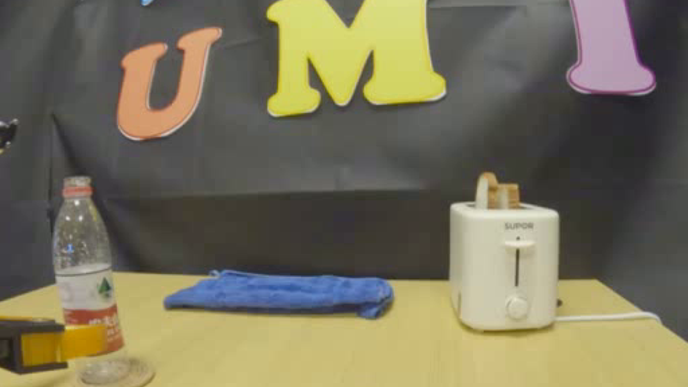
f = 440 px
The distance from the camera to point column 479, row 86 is 694 millimeters.
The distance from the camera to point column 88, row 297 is 349 millimeters.
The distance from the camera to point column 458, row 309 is 520 millimeters.
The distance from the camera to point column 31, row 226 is 1025 millimeters.
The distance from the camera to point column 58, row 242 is 353 millimeters.
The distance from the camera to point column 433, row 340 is 462 millimeters.
